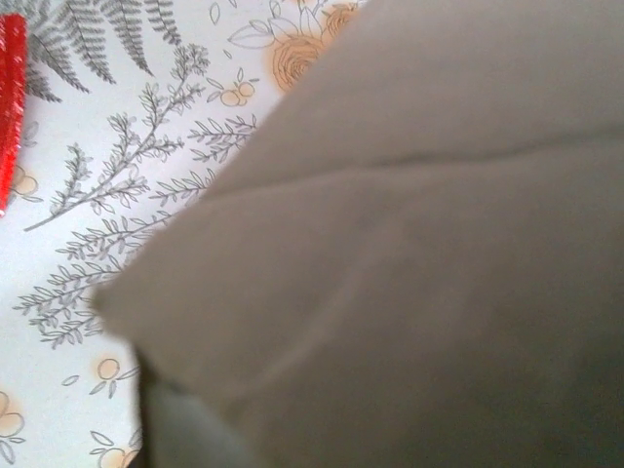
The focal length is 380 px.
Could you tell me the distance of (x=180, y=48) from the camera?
0.643 ft

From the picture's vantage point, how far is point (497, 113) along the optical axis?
185 mm

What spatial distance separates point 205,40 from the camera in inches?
7.89

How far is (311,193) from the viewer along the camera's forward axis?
0.588ft

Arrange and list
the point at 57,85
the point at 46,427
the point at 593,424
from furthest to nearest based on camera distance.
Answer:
the point at 57,85
the point at 46,427
the point at 593,424

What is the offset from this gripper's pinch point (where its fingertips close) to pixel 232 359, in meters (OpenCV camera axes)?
(-0.033, 0.012, 0.049)

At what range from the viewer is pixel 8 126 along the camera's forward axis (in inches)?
6.27

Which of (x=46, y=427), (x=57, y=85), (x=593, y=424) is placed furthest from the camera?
(x=57, y=85)

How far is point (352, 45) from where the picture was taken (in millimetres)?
214

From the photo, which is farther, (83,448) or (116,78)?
(116,78)

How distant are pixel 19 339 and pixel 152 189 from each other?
8.3 cm

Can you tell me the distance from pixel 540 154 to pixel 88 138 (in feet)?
0.687

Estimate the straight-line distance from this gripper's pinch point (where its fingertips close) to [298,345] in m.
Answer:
0.050

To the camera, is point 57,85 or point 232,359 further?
point 57,85

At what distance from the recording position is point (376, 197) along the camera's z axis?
175 mm

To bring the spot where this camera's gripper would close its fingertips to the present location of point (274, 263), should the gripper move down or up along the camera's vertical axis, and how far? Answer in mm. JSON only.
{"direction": "up", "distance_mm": 22}

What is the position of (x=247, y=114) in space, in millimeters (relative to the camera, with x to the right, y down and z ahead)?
(-36, -63, 200)

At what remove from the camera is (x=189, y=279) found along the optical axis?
0.163 meters

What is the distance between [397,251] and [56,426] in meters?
0.158

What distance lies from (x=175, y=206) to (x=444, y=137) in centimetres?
13.4

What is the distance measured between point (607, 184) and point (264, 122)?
162 millimetres

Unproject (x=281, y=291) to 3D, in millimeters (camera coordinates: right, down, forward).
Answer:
(-14, 23, 157)

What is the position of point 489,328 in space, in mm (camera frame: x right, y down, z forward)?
(66, 35, 143)

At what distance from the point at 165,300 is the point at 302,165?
89mm

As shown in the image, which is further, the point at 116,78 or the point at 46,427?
the point at 116,78

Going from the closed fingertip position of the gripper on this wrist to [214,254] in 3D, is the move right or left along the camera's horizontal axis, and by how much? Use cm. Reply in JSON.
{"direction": "left", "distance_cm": 4.7}

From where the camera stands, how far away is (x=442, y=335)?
0.143 m
